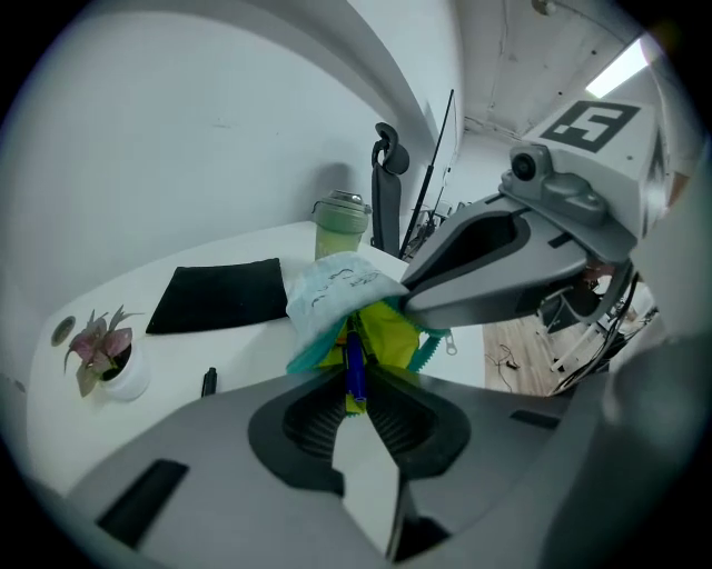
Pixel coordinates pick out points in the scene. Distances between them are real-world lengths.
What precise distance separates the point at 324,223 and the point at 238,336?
19.1 cm

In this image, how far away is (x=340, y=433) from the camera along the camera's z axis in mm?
117

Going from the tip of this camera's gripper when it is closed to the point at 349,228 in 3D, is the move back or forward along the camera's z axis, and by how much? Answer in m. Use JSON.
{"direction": "forward", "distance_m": 0.134}

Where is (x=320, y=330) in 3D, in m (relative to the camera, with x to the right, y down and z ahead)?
(-0.018, 0.026, 0.088)

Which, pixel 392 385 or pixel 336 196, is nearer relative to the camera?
pixel 392 385

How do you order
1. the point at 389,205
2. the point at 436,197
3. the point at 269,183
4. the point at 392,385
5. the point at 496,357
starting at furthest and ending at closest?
the point at 436,197
the point at 496,357
the point at 389,205
the point at 269,183
the point at 392,385

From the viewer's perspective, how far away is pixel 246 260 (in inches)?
11.78

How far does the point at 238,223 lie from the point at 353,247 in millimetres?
401

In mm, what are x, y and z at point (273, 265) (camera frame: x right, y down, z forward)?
(-148, -31, 287)

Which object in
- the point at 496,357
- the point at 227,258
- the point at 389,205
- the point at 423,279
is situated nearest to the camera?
the point at 423,279

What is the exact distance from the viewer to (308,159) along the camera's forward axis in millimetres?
529

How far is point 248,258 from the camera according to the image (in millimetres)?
309

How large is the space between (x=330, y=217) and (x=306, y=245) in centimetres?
20.4

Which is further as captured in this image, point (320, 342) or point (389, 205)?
point (389, 205)

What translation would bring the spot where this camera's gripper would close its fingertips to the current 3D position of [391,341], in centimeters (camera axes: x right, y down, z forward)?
(1.9, -0.9, 0.9)

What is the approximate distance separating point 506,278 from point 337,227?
21.7cm

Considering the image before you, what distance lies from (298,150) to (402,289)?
635 millimetres

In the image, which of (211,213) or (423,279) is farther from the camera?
(211,213)

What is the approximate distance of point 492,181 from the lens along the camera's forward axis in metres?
2.914

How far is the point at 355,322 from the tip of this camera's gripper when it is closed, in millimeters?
29

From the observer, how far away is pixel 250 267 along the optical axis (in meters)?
0.273

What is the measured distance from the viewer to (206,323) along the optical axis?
0.166 metres

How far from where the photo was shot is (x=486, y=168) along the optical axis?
9.375 ft

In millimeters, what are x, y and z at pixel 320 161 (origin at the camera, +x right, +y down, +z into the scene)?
(-134, -484, 581)

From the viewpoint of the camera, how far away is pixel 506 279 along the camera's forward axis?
2.40 inches

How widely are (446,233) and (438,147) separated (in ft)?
3.896

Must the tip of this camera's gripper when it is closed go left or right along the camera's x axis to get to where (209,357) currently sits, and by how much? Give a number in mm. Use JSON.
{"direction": "left", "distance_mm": 164}
